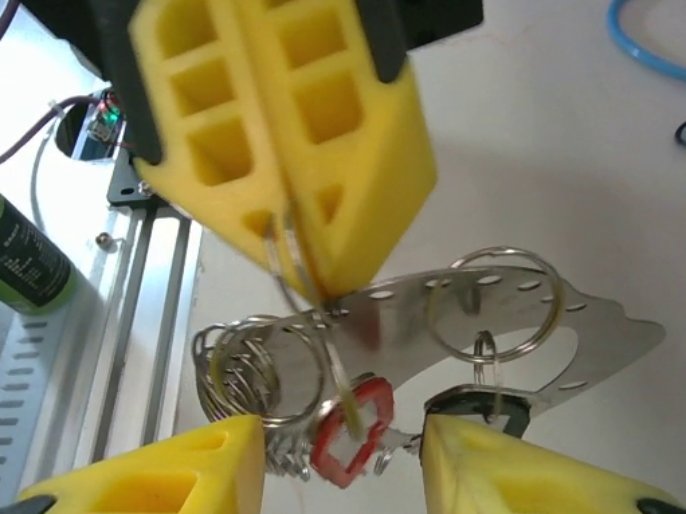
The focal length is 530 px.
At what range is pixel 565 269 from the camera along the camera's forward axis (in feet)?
1.094

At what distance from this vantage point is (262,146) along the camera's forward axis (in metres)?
0.086

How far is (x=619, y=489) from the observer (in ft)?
0.217

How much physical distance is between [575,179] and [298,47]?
328mm

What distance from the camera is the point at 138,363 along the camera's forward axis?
0.332 meters

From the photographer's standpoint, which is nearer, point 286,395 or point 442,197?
point 286,395

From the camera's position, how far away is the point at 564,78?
1.383 ft

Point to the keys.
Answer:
[329,452]

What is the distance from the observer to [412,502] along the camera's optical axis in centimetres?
27.3

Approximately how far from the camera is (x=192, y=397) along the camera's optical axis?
31.6 centimetres

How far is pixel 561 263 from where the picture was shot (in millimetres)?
336

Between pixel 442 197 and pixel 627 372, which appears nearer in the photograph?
pixel 627 372

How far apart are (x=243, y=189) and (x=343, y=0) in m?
0.035

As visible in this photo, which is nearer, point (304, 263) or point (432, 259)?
point (304, 263)

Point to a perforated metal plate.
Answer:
[501, 321]

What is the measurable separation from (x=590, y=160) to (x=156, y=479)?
0.378 meters

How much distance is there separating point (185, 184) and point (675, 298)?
32.1 cm

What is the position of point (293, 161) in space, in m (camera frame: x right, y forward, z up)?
(-0.008, 0.086, 0.016)

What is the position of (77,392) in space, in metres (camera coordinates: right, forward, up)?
(-0.166, 0.326, -0.085)
